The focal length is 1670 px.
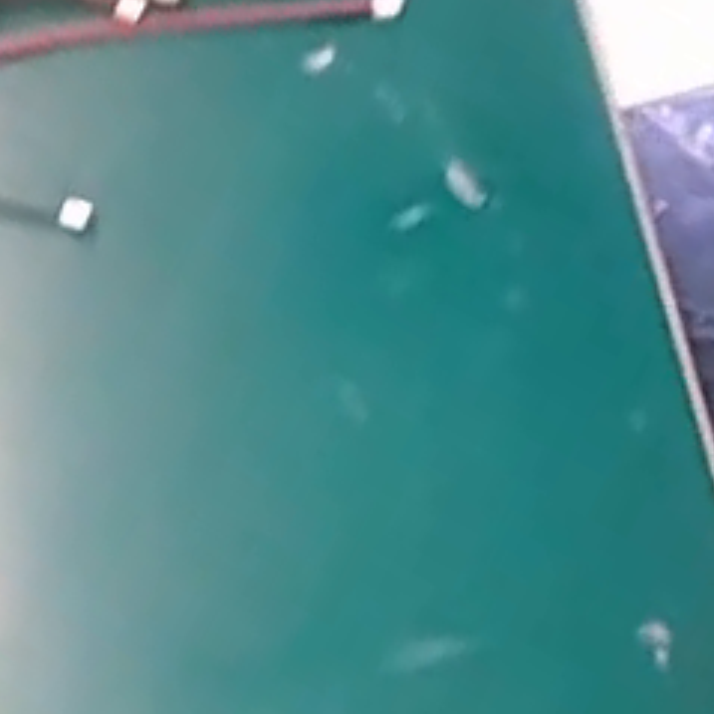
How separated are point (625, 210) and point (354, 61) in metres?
0.06

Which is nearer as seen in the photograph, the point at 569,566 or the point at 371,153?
the point at 569,566

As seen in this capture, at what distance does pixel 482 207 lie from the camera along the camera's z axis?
0.31 metres

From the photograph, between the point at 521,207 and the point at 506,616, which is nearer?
the point at 506,616

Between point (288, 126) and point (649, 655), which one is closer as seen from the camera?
point (649, 655)

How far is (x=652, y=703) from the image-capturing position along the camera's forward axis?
27.3 cm

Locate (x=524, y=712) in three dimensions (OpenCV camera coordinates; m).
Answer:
(0.027, 0.058, 0.274)

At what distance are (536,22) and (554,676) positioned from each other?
4.98 inches

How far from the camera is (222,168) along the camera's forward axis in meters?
0.31

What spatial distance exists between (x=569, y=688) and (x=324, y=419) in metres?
0.06

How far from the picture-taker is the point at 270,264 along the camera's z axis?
303 millimetres

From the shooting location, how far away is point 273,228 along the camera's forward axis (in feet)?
1.00

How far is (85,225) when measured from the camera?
30.1cm

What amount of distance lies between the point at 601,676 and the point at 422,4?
0.13 m

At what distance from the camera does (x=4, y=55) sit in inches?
12.42

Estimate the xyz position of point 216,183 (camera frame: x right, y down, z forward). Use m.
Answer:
(-0.026, -0.032, 0.307)

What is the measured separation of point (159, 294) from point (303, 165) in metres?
0.04

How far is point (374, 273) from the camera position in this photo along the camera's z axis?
304 mm

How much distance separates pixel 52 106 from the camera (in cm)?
31.1

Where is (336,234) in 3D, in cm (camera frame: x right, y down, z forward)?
(-0.4, -2.2, 30.6)

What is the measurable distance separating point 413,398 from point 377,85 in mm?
63
